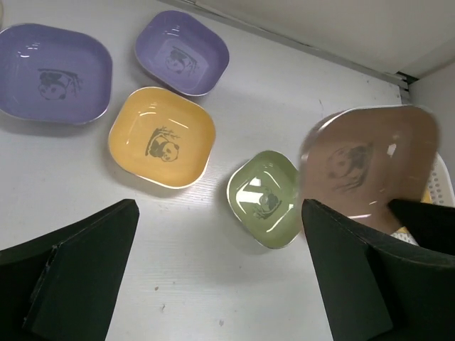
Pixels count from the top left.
How wide must the gripper open to fit around the yellow-orange plate? Measure in cm. Answer: 14.1 centimeters
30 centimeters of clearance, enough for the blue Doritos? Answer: This photo doesn't show any blue Doritos.
